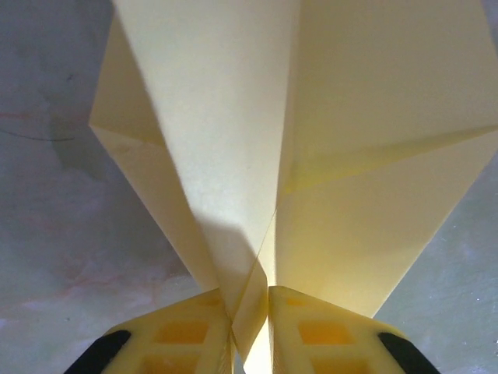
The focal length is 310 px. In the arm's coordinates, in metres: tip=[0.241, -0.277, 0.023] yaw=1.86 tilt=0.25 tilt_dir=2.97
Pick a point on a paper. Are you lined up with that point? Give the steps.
Paper: at (298, 140)
Going straight down, the gripper lands at: (252, 282)
Gap right in the picture ≈ 0.014 m
Gap up in the picture ≈ 0.043 m
Picture right, in the arm's axes = (cos(yaw), sin(yaw)) = (cos(1.86), sin(1.86)) = (-0.285, 0.958)
Picture up, in the arm's axes = (-sin(yaw), cos(yaw)) = (-0.958, -0.285)
Move = gap right × picture right + gap up × picture up = 0.014 × (-0.285, 0.958) + 0.043 × (-0.958, -0.285) = (-0.045, 0.001) m
Target = tip + move = (0.241, -0.277) + (-0.045, 0.001) = (0.196, -0.276) m
Length of the move = √((-0.045)² + 0.001²) = 0.045 m
Lined up (within 0.02 m)? 0.045 ≥ 0.02, so no
